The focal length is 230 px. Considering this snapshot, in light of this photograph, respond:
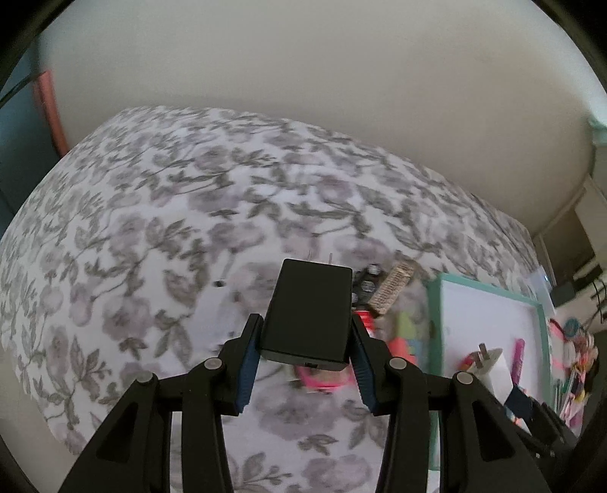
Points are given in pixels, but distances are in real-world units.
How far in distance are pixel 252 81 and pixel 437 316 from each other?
0.571 m

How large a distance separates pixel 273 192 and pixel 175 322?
21.0 centimetres

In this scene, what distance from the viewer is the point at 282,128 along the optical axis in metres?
0.415

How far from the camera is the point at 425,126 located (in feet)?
1.270

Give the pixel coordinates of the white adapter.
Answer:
[493,366]

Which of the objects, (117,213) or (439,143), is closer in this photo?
(117,213)

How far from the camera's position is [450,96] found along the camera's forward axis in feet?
1.027

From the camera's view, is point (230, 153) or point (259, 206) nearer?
point (259, 206)

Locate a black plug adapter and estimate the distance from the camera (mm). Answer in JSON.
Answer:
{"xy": [308, 313], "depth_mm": 104}

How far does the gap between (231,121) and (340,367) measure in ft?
1.648

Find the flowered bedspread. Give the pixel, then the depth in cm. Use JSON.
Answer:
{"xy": [152, 235], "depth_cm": 25.0}

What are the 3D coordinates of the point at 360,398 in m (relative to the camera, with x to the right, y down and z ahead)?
(0.056, 0.134, 0.194)

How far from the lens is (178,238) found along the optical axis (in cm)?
25.5

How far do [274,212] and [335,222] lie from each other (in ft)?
0.265

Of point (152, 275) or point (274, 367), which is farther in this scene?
point (152, 275)

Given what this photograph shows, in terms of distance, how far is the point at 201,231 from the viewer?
0.265 meters

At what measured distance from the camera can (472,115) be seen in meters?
0.321

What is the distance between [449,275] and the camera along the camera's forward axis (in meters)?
0.246

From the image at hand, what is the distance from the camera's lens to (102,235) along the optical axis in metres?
0.239

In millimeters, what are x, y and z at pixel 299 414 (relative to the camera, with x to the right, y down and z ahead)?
(-3, 141, 180)
